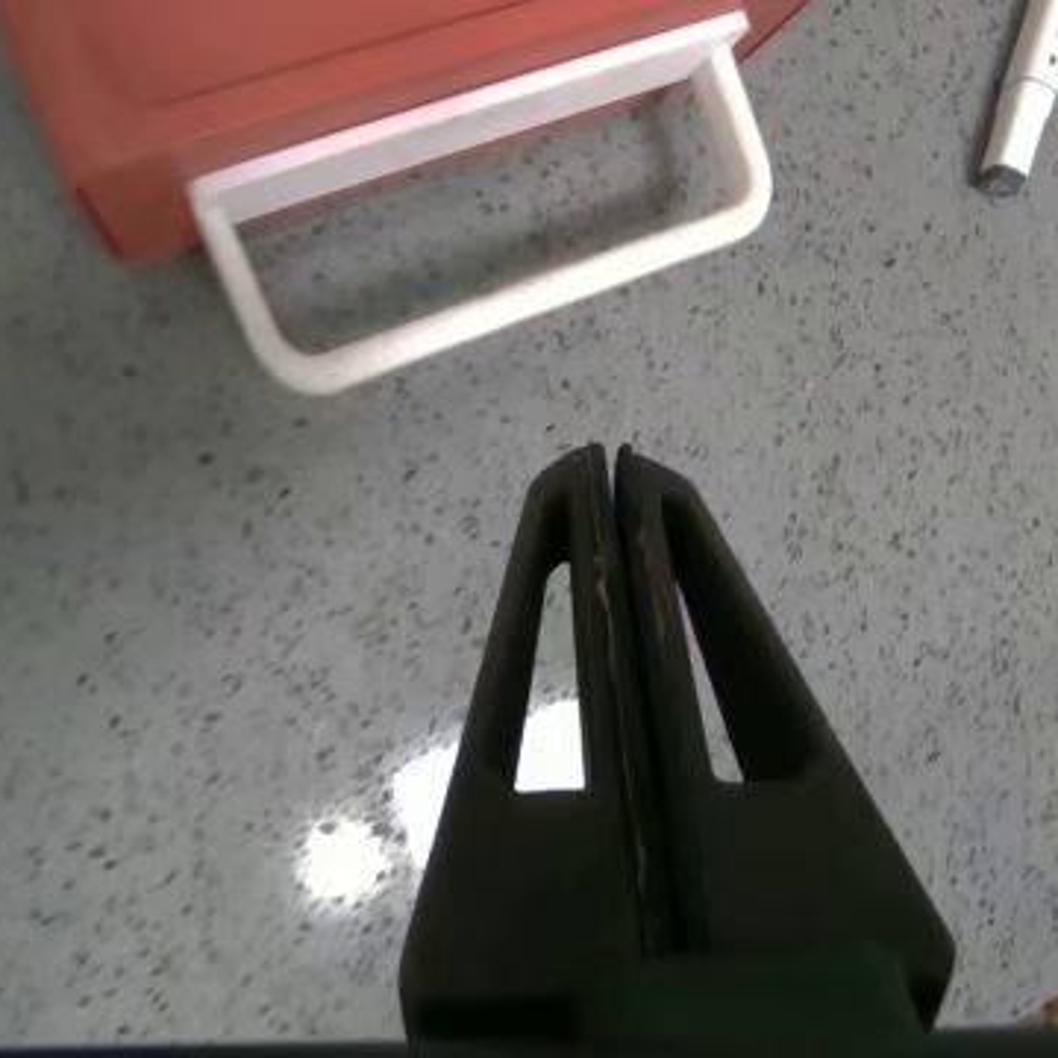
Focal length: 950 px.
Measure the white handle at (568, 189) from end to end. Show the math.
True size ≈ 14.7 cm
Opposite edges: (230, 296), (757, 130)
Size in pixels = √((757 − 230)² + (296 − 130)²) = 553 px
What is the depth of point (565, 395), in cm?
29.2
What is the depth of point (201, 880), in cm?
26.7
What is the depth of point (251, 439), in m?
0.268
